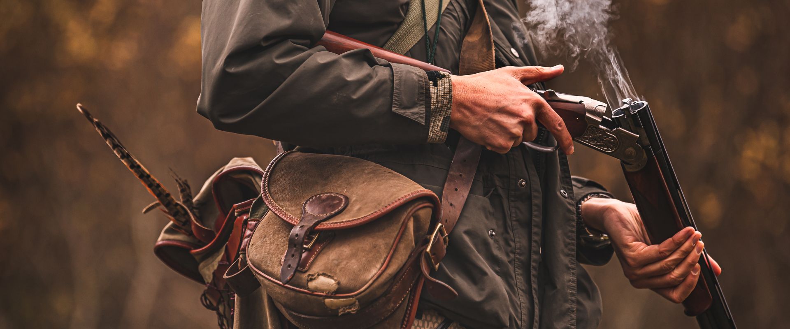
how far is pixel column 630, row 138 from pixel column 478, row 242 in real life 1 foot
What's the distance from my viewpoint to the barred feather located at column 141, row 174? 6 feet
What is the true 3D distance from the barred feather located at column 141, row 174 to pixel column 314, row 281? 2 feet
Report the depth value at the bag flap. 4 feet
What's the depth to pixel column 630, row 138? 5 feet
